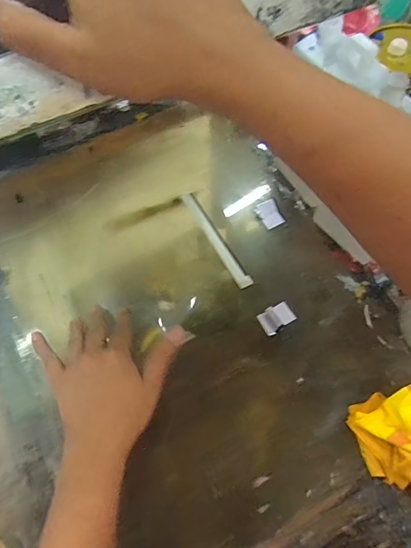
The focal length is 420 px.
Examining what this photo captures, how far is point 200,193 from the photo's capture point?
600 mm

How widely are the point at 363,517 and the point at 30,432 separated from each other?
35.6 cm

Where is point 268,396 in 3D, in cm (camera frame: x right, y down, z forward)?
(8.3, 16.1, 55.9)

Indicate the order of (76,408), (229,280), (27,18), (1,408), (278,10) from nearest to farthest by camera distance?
(27,18), (278,10), (76,408), (1,408), (229,280)

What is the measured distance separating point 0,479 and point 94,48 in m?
0.426

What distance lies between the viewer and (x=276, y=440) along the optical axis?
1.806 feet

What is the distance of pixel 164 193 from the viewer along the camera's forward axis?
60.4cm

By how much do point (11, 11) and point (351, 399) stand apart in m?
0.463

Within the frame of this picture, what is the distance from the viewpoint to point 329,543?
411mm

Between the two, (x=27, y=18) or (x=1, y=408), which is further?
(x=1, y=408)

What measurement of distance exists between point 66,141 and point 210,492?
54.3 cm

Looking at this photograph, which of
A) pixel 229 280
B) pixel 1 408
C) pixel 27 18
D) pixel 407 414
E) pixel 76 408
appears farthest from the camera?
pixel 229 280

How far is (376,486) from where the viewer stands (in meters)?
0.431

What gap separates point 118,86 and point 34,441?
389mm

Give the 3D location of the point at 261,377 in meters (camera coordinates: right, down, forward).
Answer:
(0.074, 0.138, 0.562)

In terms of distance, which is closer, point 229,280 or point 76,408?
point 76,408

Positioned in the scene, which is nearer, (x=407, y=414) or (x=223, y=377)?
(x=407, y=414)

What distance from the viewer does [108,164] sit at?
0.625 meters

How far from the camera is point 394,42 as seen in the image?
1.614ft

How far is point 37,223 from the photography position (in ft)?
1.920

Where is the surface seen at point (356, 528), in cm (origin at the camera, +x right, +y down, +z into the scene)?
(14.8, 25.0, 41.6)

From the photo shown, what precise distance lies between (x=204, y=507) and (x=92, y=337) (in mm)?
268

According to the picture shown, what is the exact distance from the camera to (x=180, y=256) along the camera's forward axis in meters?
0.563
